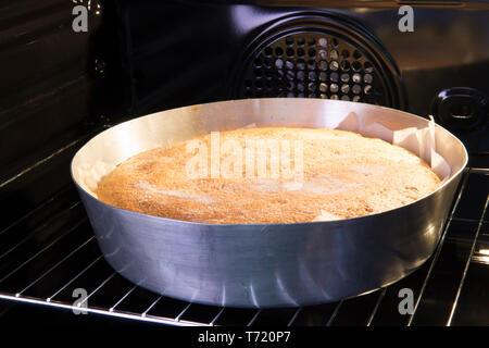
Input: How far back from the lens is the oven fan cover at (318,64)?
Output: Seen from the camera, the oven fan cover at (318,64) lies at a depth of 88.7 centimeters.
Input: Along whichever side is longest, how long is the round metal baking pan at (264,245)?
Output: The estimated length of the round metal baking pan at (264,245) is 25.2 centimeters.
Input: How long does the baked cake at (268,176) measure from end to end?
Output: Taking its longest dimension, the baked cake at (268,176) measures about 28.0 centimeters.
